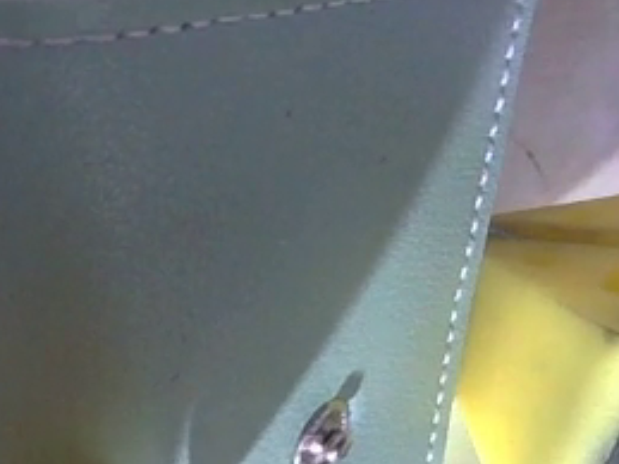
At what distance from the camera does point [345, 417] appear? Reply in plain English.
The distance between the lens and point [345, 417] is 10.8 centimetres.
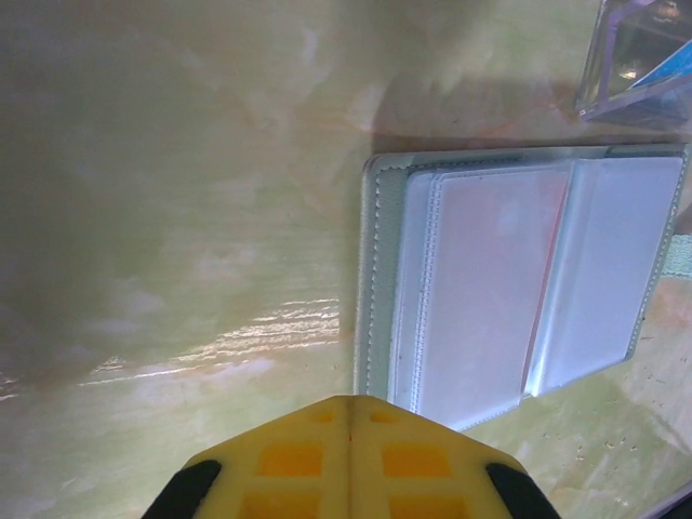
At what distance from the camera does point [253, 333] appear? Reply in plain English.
The distance between the lens and point [253, 333] is 11.3 centimetres.
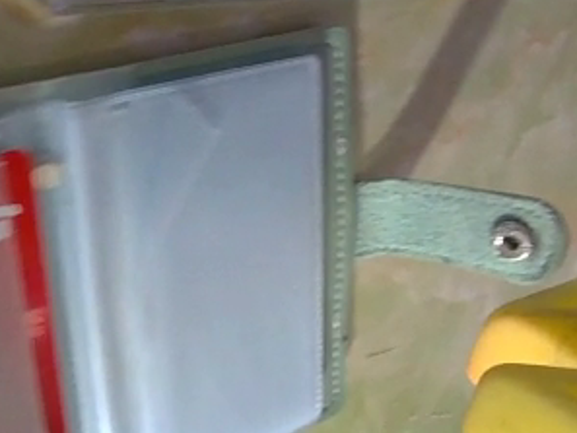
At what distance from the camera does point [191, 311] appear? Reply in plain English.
The distance between the lens and point [191, 311] is 16.1 centimetres.
